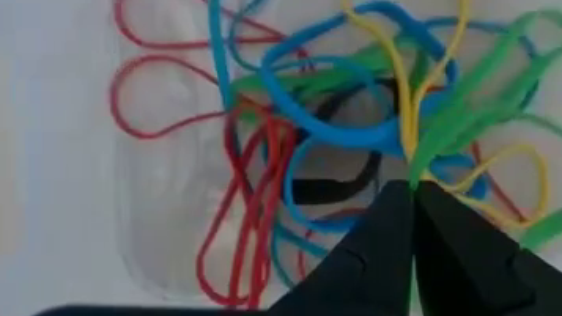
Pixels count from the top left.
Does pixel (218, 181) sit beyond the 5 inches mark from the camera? Yes
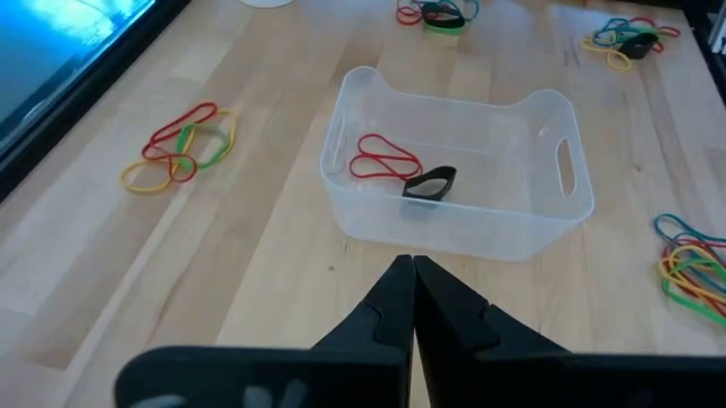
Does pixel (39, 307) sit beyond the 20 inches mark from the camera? No
